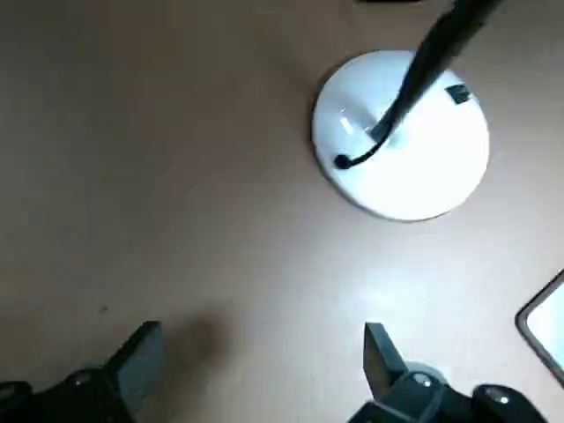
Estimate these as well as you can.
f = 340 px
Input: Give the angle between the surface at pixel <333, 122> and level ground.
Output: 5°
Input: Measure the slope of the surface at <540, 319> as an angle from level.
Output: 5°
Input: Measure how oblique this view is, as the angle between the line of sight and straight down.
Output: 15°
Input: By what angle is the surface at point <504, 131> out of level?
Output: 0°
